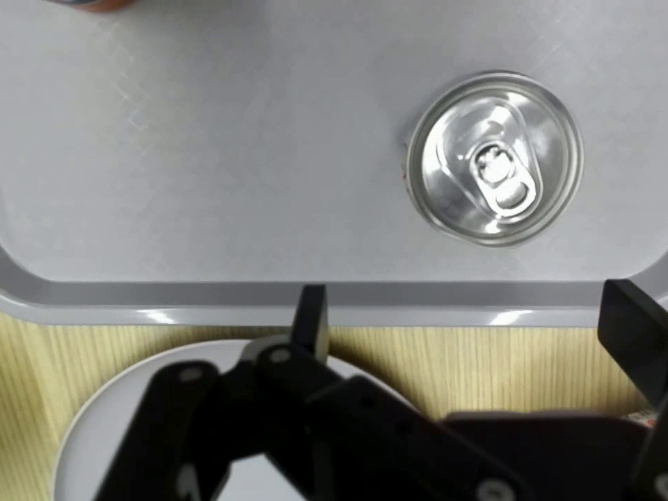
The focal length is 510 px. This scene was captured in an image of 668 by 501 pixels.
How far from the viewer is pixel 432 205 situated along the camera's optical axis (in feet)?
0.532

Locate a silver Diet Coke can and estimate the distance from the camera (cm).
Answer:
[495,160], 15.4 cm

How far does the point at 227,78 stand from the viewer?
0.852 ft

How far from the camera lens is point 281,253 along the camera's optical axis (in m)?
0.282

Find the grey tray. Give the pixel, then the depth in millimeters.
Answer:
(232,175), 273 millimeters

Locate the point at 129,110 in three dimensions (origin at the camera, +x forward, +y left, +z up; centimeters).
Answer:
(27.1, 10.5, 7.3)

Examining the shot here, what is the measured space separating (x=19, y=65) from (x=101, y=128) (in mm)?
50

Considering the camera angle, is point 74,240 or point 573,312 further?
point 74,240

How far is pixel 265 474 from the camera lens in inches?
12.73

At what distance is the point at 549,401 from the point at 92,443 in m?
0.277

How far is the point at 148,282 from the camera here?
0.297 m

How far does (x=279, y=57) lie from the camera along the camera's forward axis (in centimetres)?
25.3

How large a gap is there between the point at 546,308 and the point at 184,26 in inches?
9.15

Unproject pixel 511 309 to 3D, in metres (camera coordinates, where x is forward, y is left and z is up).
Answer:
(0.260, -0.093, -0.031)

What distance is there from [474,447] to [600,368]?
24.5cm

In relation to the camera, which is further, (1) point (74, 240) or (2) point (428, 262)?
(1) point (74, 240)

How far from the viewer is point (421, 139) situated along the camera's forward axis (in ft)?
0.518

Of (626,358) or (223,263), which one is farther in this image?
(223,263)

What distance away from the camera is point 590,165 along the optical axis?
248mm
